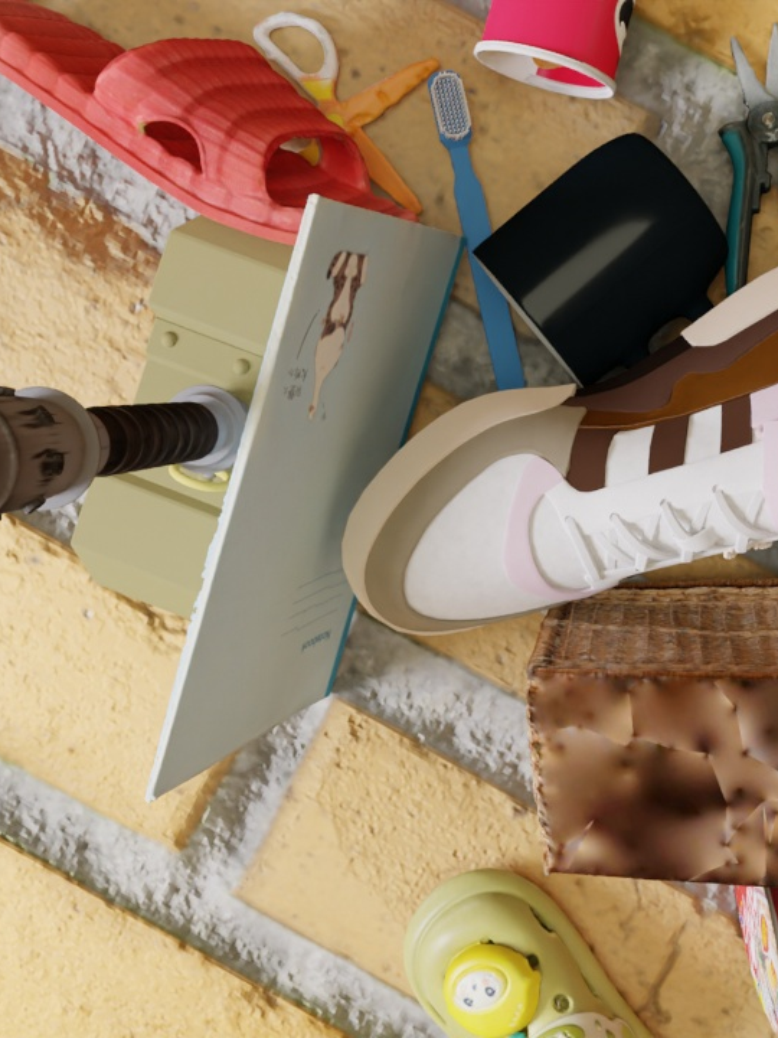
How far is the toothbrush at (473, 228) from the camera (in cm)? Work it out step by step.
Opposite edges: (442, 70), (513, 388)
Real size across the line of sight ~ 16.3 cm
Size in pixels = sqrt((513 - 442)**2 + (388 - 70)**2) = 326 px
Focal length ~ 1320 px
Distance = focal length * real size / size in pixels = 1320 * 16.3 / 326 = 66.0 cm
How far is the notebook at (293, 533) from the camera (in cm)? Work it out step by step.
Opposite edges: (347, 203), (178, 786)
Real size across the line of sight ~ 27.4 cm
Size in pixels = sqrt((347 - 178)**2 + (786 - 203)**2) = 607 px
Distance = focal length * real size / size in pixels = 1320 * 27.4 / 607 = 59.6 cm
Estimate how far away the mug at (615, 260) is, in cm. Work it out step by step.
Opposite edges: (532, 328), (699, 194)
Real size across the line of sight ~ 10.2 cm
Size in pixels = sqrt((699 - 532)**2 + (328 - 194)**2) = 214 px
Distance = focal length * real size / size in pixels = 1320 * 10.2 / 214 = 62.9 cm
